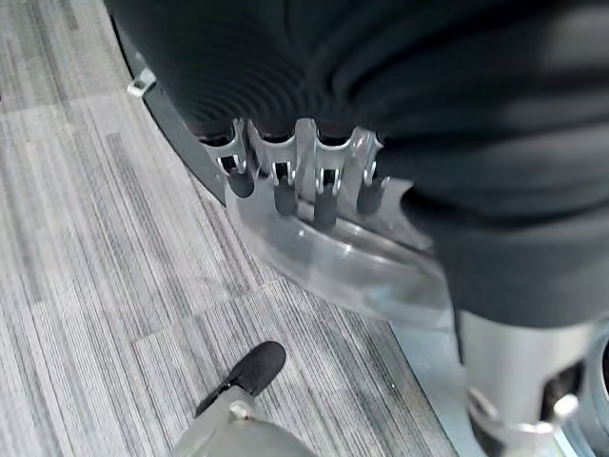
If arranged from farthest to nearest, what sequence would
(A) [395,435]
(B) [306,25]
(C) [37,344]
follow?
(A) [395,435], (C) [37,344], (B) [306,25]

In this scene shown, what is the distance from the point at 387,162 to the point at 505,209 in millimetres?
31

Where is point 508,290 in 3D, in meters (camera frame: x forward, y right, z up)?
(0.077, 0.051, -0.012)

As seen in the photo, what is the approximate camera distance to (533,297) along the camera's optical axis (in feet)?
0.24

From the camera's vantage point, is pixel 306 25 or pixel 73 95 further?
pixel 73 95

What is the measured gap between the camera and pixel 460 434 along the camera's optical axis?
539mm

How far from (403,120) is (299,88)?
28mm

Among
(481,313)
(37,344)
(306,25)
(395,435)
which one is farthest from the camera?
(395,435)

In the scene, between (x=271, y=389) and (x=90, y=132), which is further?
(x=90, y=132)

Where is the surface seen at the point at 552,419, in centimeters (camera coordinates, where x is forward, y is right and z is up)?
(9.2, 7.5, -5.4)

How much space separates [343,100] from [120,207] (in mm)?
630

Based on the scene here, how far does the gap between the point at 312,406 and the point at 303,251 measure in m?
0.40

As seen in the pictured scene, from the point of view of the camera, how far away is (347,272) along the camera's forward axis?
273 millimetres

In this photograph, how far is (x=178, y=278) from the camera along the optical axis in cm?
56.1

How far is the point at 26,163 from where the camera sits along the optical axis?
567 mm

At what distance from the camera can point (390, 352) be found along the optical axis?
60.7cm

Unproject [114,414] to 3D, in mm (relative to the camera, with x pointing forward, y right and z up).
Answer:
(478, -314, -271)

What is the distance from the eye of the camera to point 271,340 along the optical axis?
22.19 inches

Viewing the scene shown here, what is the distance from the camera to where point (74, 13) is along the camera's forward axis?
69.3 centimetres

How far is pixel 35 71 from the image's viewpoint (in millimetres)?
629

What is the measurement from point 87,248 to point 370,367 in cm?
57.5

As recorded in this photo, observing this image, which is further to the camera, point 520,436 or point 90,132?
point 90,132
